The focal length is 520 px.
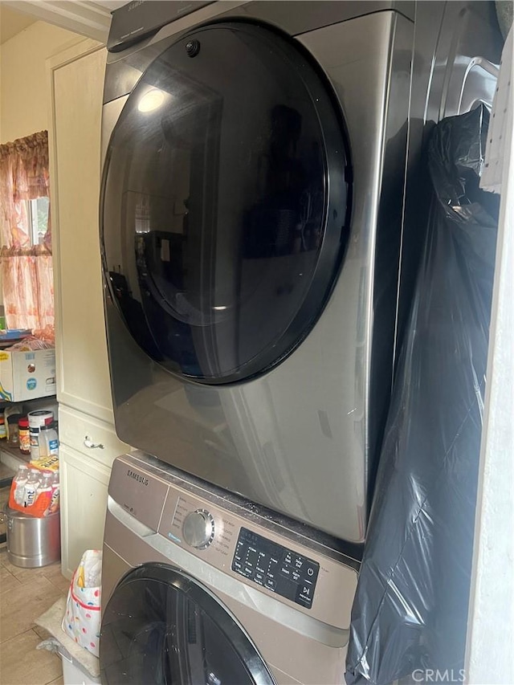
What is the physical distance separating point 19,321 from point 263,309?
2.39 metres

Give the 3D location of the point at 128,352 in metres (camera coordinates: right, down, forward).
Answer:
(-0.27, 0.02, 1.09)

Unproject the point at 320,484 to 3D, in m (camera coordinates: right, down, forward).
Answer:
(0.10, 0.22, 0.78)

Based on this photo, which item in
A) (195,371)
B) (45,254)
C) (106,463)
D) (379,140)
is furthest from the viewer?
(45,254)

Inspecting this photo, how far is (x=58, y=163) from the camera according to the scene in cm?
172

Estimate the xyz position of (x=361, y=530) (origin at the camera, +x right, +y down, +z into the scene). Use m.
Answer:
(0.15, 0.27, 0.75)

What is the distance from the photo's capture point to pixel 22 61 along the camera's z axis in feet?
8.88

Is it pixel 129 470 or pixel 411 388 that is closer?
pixel 411 388

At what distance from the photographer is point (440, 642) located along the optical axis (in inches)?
27.9

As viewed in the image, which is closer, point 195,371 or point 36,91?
point 195,371

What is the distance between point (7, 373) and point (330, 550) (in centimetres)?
208

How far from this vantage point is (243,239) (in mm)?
791

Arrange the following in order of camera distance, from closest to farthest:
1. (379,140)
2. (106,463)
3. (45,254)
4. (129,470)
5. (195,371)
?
(379,140) → (195,371) → (129,470) → (106,463) → (45,254)

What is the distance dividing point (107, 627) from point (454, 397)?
0.95 metres

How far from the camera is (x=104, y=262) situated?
1083mm

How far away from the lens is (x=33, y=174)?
8.36ft

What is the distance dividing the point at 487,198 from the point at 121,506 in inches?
36.9

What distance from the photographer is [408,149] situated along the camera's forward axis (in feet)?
2.31

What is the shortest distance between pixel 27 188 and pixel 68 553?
69.5 inches

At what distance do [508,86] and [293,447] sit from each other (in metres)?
0.55

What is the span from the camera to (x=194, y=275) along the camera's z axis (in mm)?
874

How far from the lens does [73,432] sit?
1.80 meters

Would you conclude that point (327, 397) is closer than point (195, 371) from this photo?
Yes
